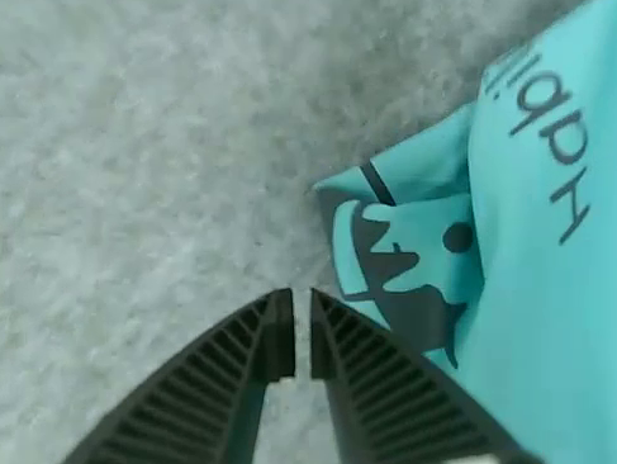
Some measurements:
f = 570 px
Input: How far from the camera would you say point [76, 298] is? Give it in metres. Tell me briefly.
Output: Looking through the camera, point [76, 298] is about 0.219 metres away.
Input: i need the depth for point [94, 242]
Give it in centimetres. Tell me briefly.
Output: The depth of point [94, 242] is 22.1 centimetres.
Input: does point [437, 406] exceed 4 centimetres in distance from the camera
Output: Yes.
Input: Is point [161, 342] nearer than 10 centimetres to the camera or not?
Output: No.
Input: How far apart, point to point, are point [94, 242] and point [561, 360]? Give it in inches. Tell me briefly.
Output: Going straight from point [94, 242] to point [561, 360] covers 6.6 inches.
